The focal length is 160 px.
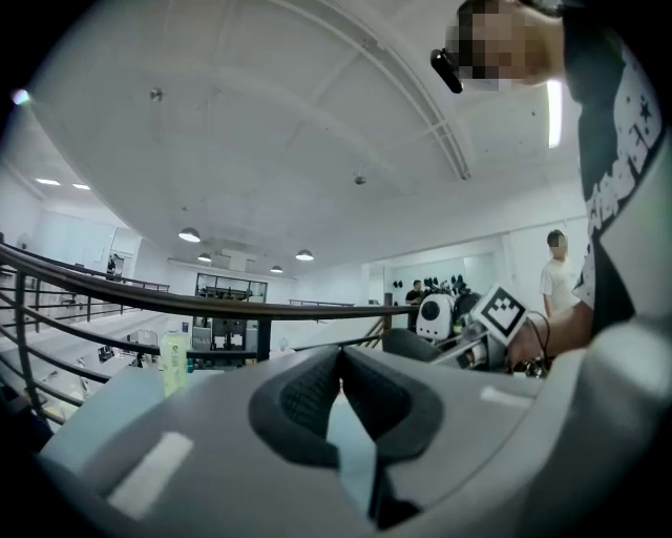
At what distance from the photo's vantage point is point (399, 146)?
234.0 cm

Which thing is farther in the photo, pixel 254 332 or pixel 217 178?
pixel 254 332

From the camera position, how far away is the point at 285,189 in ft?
11.756

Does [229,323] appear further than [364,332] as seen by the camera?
Yes

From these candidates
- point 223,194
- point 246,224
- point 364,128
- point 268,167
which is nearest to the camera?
point 364,128

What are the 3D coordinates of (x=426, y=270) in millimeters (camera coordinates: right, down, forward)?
(2926, 84, 4974)

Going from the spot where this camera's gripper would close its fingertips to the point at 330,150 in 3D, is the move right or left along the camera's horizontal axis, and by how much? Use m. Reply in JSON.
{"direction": "left", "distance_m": 0.191}

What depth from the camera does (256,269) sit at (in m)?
6.430

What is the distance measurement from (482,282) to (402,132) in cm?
438.2

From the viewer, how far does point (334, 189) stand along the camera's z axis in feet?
11.878

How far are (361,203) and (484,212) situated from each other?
2900mm

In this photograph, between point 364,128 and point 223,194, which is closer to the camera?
point 364,128

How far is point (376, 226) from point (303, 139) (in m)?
2.749

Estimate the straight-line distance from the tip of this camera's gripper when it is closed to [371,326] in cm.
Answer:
355.2

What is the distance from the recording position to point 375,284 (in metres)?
5.845

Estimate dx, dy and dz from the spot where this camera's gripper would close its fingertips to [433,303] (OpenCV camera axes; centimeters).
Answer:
(83.7, 26.6, 119.7)

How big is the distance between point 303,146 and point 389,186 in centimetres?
206.8

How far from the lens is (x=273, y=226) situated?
206.69 inches

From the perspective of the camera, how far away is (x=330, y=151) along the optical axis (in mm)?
2563

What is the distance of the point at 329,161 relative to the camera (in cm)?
278.4

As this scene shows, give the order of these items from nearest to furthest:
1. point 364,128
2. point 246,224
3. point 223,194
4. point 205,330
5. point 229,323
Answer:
point 364,128 → point 223,194 → point 246,224 → point 205,330 → point 229,323

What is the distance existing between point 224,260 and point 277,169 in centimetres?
478.4

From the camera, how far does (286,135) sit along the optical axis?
217.2 cm

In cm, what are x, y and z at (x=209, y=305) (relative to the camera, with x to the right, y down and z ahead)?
(-49.5, 14.1, 49.5)

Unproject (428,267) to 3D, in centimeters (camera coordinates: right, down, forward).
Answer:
(298.4, -2.3, 493.5)

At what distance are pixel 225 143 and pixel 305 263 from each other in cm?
501.4

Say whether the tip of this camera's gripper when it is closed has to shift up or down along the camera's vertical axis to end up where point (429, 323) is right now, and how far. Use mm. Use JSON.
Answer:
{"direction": "down", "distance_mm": 442}
